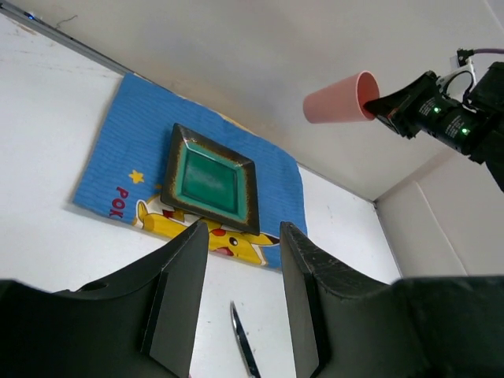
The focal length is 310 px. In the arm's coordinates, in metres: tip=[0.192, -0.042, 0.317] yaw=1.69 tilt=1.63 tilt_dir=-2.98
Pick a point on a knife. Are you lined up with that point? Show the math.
Knife: pixel (244, 344)
Where the gripper would land if lowered vertically: (86, 369)
Gap right in the image ≈ 0.209 m
Gap up in the image ≈ 0.063 m
Image right, in the arm's axes = (cos(yaw), sin(yaw)) = (cos(1.69), sin(1.69)) = (-0.119, 0.993)
Image up, in the arm's axes = (-sin(yaw), cos(yaw)) = (-0.993, -0.119)
Move = gap right * image right + gap up * image up = 0.209 * (-0.119, 0.993) + 0.063 * (-0.993, -0.119) = (-0.087, 0.200) m
Target = tip + move = (0.192, -0.042) + (-0.087, 0.200) = (0.105, 0.158) m
Length of the move = sqrt((-0.087)^2 + 0.200^2) = 0.218 m
Lined up (within 0.02 m)? 0.218 >= 0.02, so no
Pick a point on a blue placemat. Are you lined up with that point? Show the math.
Blue placemat: pixel (120, 188)
Where the gripper would land if lowered vertically: (86, 369)
Gap right in the image ≈ -0.038 m, ignoring height (the point only appears right of the landing spot because of the viewpoint)
Gap up in the image ≈ 0.250 m
Image right, in the arm's axes = (cos(yaw), sin(yaw)) = (cos(1.69), sin(1.69)) = (-0.119, 0.993)
Image up, in the arm's axes = (-sin(yaw), cos(yaw)) = (-0.993, -0.119)
Move = gap right * image right + gap up * image up = -0.038 * (-0.119, 0.993) + 0.250 * (-0.993, -0.119) = (-0.244, -0.067) m
Target = tip + move = (0.192, -0.042) + (-0.244, -0.067) = (-0.052, -0.109) m
Length of the move = sqrt((-0.244)^2 + (-0.067)^2) = 0.253 m
Lined up (within 0.02 m)? 0.253 >= 0.02, so no
